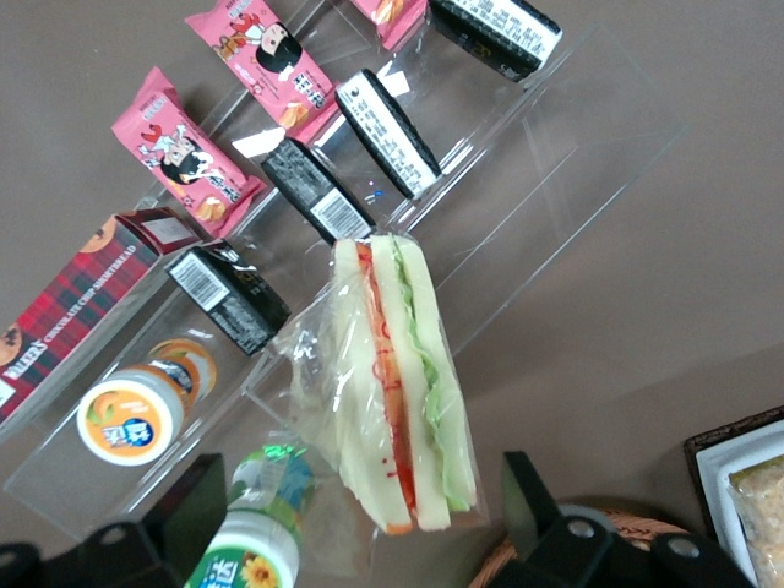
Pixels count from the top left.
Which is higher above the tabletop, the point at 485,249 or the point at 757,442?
The point at 757,442.

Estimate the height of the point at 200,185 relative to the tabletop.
6.7 cm.

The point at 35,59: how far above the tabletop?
0.0 cm.

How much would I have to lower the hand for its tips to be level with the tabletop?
28.0 cm.

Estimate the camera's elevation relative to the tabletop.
42.0 cm.

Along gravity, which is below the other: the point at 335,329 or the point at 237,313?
The point at 237,313.

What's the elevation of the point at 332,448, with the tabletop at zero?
22.6 cm.

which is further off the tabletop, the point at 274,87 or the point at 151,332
The point at 274,87.

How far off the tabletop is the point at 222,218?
5.8 cm.

